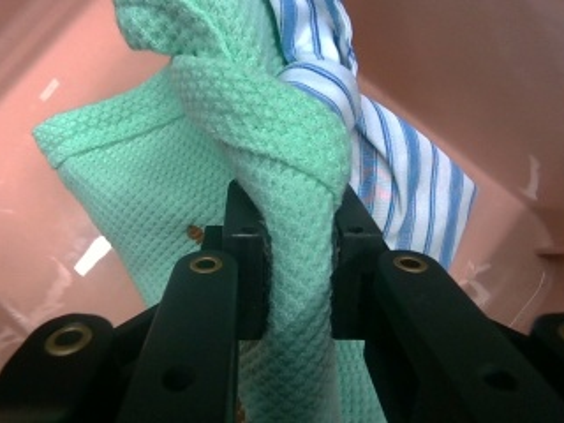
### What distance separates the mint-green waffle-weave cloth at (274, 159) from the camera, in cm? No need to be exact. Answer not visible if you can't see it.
9cm

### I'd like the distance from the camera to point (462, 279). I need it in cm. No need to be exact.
16cm

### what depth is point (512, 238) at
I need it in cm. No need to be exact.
16cm

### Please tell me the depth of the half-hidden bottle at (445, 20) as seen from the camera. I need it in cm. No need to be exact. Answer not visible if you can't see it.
not visible

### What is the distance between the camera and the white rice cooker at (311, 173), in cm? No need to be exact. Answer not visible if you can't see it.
not visible

